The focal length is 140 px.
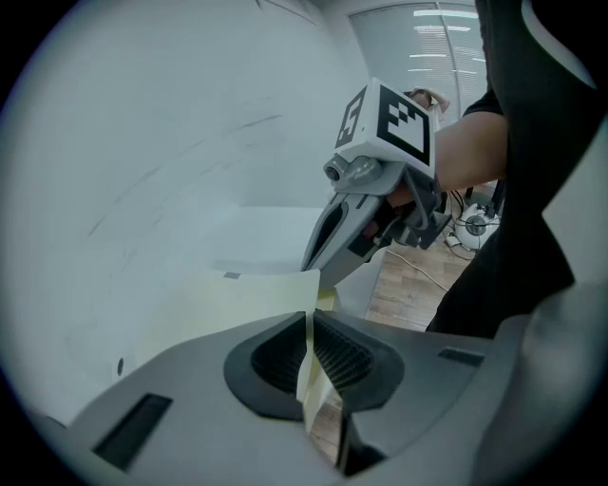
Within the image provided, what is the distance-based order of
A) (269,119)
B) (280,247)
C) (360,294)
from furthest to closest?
(269,119)
(280,247)
(360,294)

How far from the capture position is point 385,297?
0.885 metres

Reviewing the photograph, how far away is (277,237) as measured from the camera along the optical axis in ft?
1.165

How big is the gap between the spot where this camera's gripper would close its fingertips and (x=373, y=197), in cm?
9.7

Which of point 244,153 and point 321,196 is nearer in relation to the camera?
point 244,153

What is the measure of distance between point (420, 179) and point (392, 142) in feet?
0.116

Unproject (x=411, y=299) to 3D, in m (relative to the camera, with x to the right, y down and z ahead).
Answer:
(0.725, 0.394, 0.810)

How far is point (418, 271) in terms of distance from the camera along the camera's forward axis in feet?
3.007

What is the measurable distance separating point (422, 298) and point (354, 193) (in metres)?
1.094

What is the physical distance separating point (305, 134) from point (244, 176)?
1.938ft

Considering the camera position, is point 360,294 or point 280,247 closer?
point 360,294

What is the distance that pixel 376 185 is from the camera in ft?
0.321

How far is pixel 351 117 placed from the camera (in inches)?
3.95

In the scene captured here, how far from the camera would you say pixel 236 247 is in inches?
15.35

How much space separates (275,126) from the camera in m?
0.671

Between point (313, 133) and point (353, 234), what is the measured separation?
1176 mm

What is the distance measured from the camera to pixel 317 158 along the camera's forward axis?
103.3 cm

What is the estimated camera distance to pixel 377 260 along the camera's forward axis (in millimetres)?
225

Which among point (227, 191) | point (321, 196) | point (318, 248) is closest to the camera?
point (318, 248)

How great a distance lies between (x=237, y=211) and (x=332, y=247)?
23.12 inches

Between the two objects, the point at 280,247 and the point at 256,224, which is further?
the point at 256,224

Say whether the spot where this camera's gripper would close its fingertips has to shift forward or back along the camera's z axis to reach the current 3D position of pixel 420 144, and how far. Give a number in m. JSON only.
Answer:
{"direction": "back", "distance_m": 0.034}

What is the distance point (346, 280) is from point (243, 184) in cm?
62.4

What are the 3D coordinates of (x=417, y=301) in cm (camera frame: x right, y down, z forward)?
(76.0, 40.5, 78.8)

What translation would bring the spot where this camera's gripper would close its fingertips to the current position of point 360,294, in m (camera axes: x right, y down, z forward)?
(0.073, 0.025, 0.087)

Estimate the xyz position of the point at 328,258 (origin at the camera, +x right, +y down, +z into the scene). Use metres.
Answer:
(0.019, 0.014, 0.116)

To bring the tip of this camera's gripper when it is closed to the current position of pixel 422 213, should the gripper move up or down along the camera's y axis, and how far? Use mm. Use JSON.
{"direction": "up", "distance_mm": 76}
